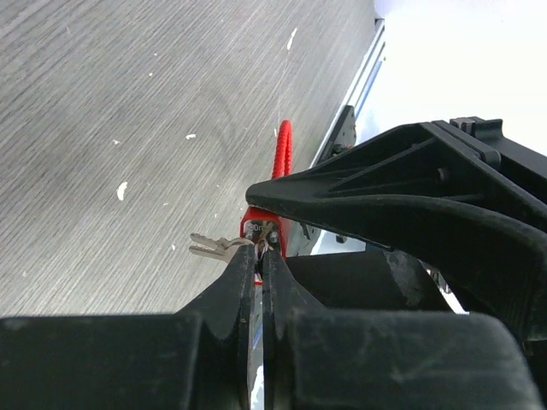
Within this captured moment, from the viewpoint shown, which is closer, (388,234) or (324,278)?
(388,234)

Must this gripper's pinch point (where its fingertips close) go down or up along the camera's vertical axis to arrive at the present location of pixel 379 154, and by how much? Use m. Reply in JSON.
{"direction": "up", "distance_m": 0.040}

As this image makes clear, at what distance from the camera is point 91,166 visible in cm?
18.5

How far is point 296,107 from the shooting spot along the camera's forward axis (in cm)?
39.0

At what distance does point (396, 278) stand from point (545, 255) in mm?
95

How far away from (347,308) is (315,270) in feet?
0.090

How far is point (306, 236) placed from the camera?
46.9 centimetres

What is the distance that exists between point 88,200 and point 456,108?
0.705 metres

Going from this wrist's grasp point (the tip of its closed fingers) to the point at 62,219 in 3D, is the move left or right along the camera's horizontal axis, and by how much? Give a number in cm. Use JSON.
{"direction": "left", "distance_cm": 9.5}

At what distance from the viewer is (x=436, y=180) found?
0.134m

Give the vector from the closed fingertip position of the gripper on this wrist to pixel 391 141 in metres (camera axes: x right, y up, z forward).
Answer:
(0.056, 0.045, 0.005)

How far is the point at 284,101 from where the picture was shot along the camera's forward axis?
1.191 ft

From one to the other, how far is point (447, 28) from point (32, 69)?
2.074ft

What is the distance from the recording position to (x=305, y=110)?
413 millimetres

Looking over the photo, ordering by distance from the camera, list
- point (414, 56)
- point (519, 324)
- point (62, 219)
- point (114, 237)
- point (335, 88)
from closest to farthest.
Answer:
1. point (519, 324)
2. point (62, 219)
3. point (114, 237)
4. point (335, 88)
5. point (414, 56)

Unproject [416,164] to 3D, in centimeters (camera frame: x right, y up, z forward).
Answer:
(5.2, 1.5, 13.6)

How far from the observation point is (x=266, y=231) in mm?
152

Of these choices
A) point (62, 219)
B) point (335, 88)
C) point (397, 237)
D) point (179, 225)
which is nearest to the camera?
point (397, 237)

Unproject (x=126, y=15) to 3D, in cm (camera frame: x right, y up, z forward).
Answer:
(-7.6, 9.7, 18.6)

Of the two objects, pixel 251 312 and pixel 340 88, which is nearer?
pixel 251 312

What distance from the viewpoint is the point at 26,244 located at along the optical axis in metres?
0.162

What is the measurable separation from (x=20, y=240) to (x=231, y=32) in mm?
196

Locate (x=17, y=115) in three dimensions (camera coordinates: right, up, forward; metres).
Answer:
(-0.106, 0.037, 0.149)

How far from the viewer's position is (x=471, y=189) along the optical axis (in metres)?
0.110

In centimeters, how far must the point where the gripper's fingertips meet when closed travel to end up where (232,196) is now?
16.5

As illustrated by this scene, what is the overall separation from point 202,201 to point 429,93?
1.949 ft

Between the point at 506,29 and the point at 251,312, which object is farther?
the point at 506,29
